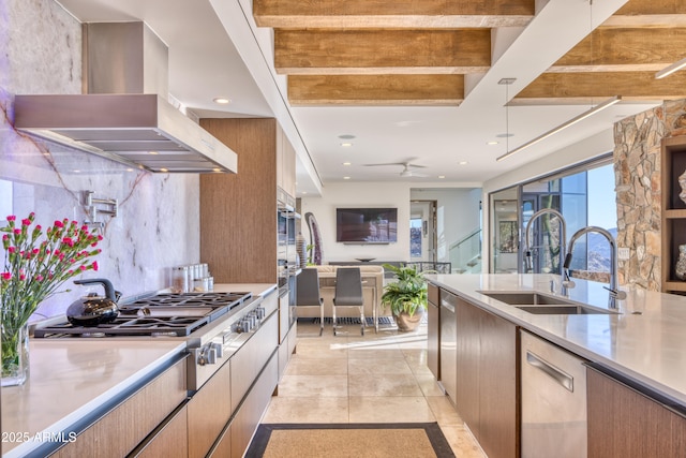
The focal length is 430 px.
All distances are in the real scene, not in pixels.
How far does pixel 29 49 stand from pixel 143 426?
1.41 metres

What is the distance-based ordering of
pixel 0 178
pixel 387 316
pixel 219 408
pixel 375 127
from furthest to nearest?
pixel 387 316 → pixel 375 127 → pixel 219 408 → pixel 0 178

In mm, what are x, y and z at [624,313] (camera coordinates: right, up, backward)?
(1159, -349, -1753)

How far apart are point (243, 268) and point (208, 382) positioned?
171cm

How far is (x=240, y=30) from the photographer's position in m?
2.14

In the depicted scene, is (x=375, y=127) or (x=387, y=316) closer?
(x=375, y=127)

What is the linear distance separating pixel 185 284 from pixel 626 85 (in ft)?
13.0

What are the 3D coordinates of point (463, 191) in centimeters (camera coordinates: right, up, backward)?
(311, 97, -1099)

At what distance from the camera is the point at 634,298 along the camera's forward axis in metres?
2.23

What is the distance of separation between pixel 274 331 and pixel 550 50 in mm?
2632

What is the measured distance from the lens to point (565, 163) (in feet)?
19.5

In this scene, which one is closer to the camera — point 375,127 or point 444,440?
point 444,440

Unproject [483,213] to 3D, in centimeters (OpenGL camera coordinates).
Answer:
(318, 34, -960)

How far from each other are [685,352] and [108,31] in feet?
8.05

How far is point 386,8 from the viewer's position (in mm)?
2291

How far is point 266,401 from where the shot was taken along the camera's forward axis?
2.71m

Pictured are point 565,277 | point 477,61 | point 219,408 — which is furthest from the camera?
point 477,61

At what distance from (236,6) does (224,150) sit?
69 centimetres

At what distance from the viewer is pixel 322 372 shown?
3762mm

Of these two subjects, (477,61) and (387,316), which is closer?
(477,61)

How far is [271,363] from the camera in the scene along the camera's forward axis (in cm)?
293

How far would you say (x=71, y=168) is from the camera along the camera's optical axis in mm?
1792

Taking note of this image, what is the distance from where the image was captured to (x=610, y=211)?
205 inches
